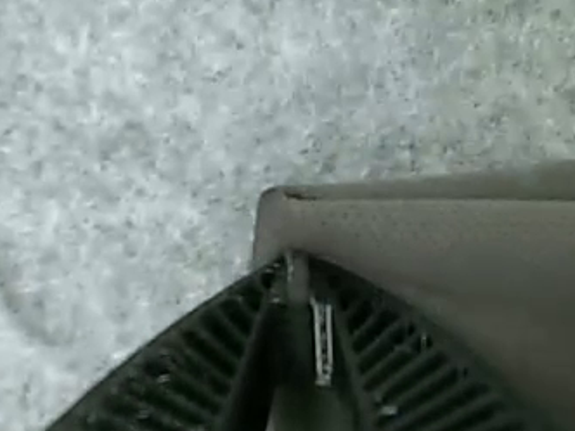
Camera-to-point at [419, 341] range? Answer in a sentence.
The camera is separated from the point at [419, 341] by 105 mm.
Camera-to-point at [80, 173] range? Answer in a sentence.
The camera is separated from the point at [80, 173] by 122 mm.
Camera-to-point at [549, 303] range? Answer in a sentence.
The camera is separated from the point at [549, 303] by 122 mm.
